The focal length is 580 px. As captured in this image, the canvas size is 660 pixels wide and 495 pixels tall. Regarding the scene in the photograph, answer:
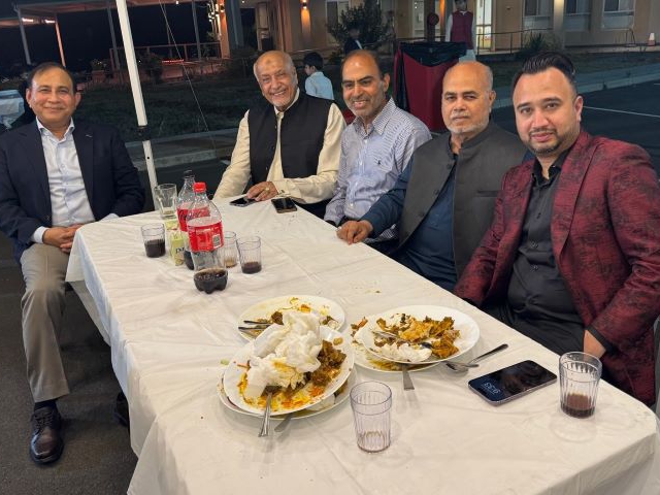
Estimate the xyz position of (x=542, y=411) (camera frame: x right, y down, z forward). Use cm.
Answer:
(41, 32, 112)

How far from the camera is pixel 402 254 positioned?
2.60 metres

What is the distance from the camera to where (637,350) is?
1659 millimetres

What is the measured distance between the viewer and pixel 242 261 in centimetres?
200

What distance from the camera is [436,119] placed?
7.26 m

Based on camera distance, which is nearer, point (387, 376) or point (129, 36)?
point (387, 376)

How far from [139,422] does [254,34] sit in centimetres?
528

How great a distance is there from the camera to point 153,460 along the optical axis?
1207mm

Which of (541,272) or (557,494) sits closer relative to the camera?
(557,494)

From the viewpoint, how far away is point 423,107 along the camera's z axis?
7.34 m

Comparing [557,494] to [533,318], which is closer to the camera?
[557,494]

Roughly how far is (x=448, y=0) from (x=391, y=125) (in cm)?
442

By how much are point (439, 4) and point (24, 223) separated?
5.47 meters

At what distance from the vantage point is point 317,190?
3.16 meters

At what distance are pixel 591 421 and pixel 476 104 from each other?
5.07ft

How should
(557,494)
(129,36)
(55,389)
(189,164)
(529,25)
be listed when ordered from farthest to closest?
1. (189,164)
2. (529,25)
3. (129,36)
4. (55,389)
5. (557,494)

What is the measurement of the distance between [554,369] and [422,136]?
174 centimetres

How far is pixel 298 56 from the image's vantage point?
6094 millimetres

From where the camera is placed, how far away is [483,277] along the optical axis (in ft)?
6.70

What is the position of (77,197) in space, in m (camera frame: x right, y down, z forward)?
(-1.31, -0.26, 3.02)

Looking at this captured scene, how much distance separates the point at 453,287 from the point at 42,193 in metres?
2.06

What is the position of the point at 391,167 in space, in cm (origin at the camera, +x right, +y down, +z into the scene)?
(30, -39, 284)

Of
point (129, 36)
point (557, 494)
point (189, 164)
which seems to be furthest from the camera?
point (189, 164)
